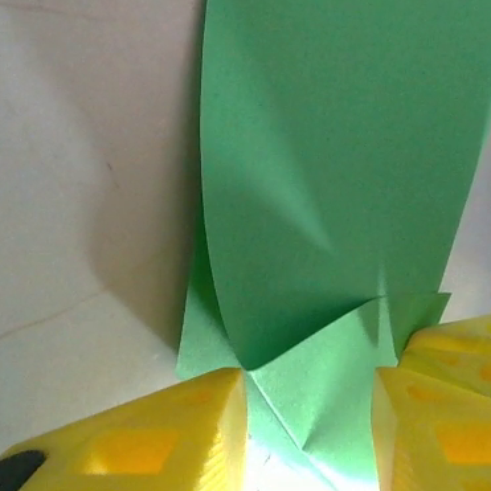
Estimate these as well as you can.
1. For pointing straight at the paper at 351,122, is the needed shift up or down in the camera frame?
up
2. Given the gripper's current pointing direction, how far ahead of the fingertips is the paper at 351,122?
38 millimetres
